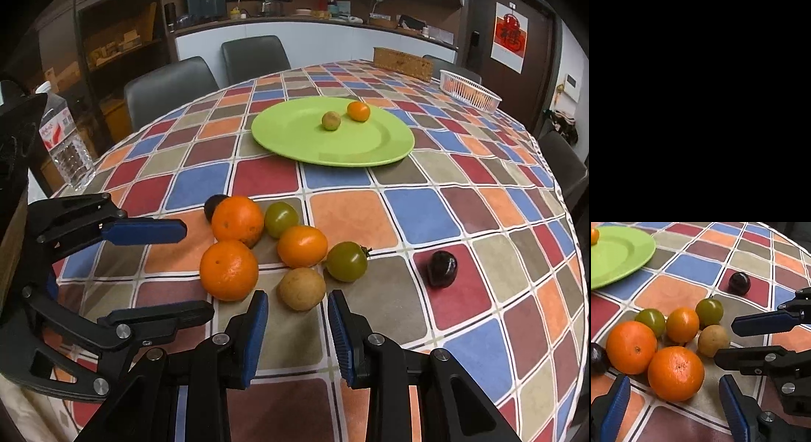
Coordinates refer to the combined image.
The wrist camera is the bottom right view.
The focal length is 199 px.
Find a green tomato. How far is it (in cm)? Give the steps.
Location: (651, 321)
Endpoints: (641, 310), (665, 330)
Span in the image = √((665 - 641)² + (330 - 310)²) = 31 px
Real span ≈ 2.7 cm
Depth = focal length × real span / span in the image = 199 × 2.7 / 31 = 17.3 cm
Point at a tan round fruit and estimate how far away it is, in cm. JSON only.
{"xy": [713, 341], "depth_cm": 16.0}
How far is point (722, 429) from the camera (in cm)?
13.0
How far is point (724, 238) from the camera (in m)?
0.370
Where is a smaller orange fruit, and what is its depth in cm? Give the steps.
Location: (682, 324)
Endpoints: (666, 326), (699, 326)
Span in the image = 699 - 666 = 33 px
Real span ≈ 2.9 cm
Depth = focal length × real span / span in the image = 199 × 2.9 / 33 = 17.5 cm
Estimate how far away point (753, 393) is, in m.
0.150
